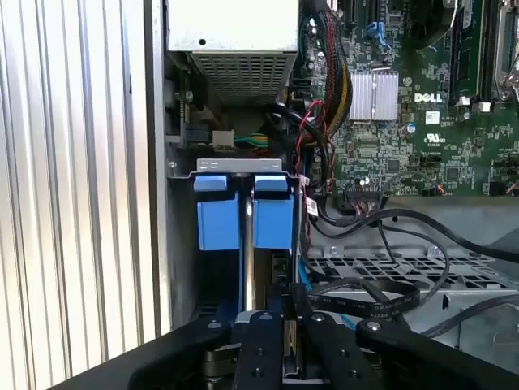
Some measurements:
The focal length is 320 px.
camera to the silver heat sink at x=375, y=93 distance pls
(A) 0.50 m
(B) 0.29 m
B

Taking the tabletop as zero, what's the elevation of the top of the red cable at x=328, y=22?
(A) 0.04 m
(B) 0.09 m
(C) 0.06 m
B

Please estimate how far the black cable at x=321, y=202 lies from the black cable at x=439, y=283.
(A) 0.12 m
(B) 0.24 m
A

